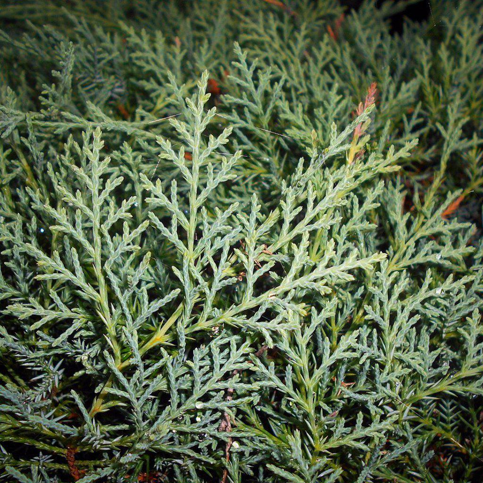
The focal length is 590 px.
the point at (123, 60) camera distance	254 mm
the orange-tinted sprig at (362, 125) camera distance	204 mm
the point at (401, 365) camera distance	188 mm
